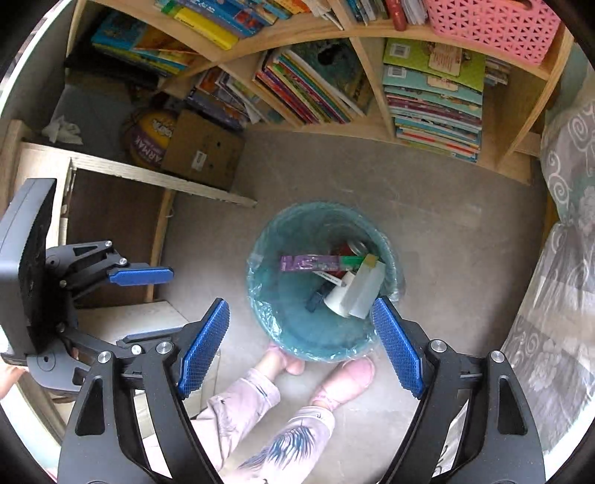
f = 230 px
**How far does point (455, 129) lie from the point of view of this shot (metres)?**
0.347 m

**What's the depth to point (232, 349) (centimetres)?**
73.9 cm

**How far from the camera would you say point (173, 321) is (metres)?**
0.823 m

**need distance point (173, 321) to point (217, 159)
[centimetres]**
67.9 cm

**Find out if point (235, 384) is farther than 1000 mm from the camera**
no

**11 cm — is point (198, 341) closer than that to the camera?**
yes

